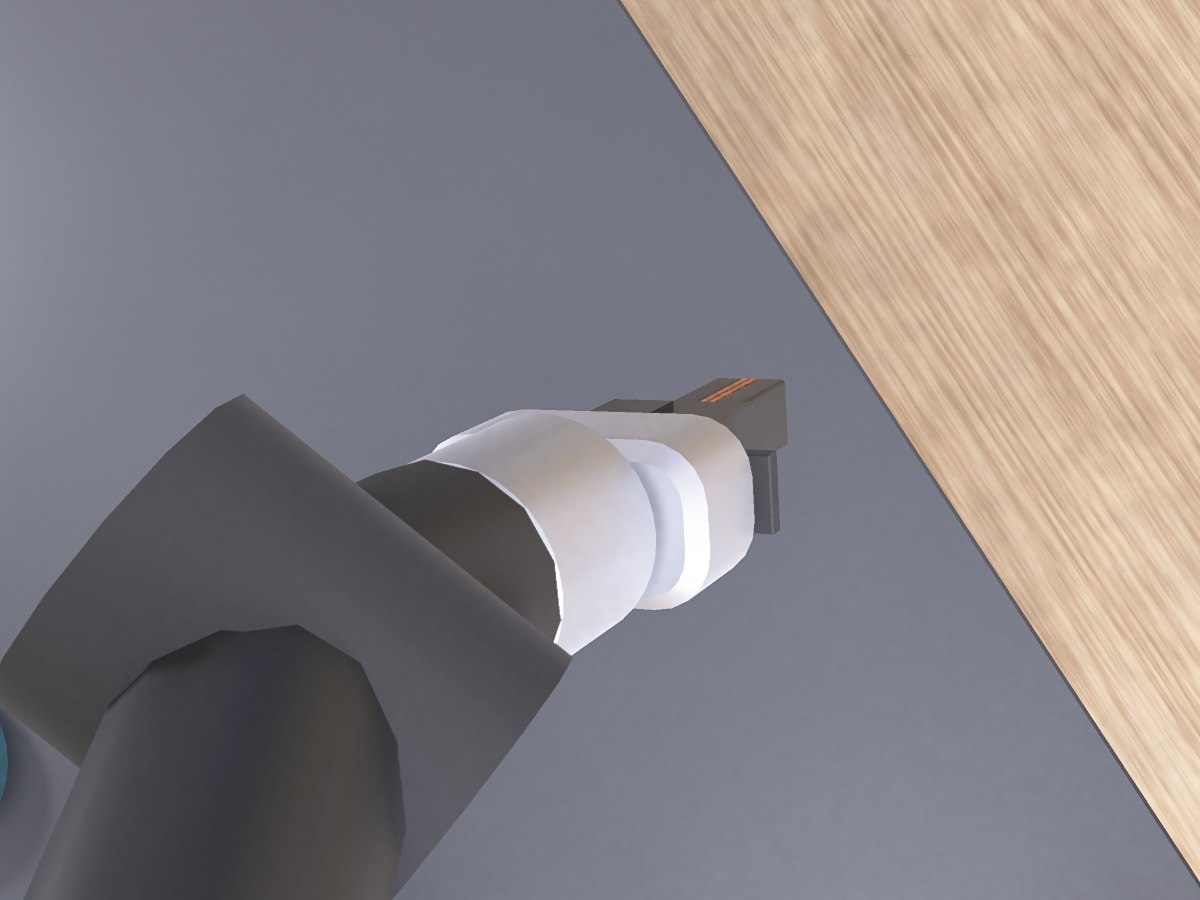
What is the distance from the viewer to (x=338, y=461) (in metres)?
1.022

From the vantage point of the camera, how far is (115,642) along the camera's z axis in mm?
437

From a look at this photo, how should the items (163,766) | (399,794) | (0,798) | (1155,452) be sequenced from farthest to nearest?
(1155,452) → (0,798) → (399,794) → (163,766)

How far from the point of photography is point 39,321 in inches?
40.22

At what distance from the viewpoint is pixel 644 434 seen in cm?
59.0

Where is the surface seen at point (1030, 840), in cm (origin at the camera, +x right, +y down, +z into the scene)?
(20.0, 18.1, 102.2)

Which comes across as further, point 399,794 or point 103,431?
point 103,431

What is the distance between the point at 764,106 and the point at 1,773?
1.132 meters

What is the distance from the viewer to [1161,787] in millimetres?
1959

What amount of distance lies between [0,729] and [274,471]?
61.3cm

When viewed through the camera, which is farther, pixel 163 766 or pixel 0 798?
pixel 0 798

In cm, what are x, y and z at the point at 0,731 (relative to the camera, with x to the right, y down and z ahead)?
(-27.7, 13.0, 101.8)

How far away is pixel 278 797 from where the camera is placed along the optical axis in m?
0.397

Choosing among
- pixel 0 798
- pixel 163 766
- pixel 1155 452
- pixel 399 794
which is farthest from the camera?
pixel 1155 452

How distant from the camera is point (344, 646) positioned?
1.447 feet

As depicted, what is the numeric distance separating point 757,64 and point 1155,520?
0.538m

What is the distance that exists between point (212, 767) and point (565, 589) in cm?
14.8

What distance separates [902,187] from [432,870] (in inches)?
42.82

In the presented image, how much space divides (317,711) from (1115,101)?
1660 millimetres

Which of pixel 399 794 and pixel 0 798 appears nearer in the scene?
pixel 399 794

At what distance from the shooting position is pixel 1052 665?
3.352 feet

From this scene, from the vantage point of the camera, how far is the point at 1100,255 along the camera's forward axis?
6.428 feet

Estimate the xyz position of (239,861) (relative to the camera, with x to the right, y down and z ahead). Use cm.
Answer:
(-6.2, 7.1, 37.8)
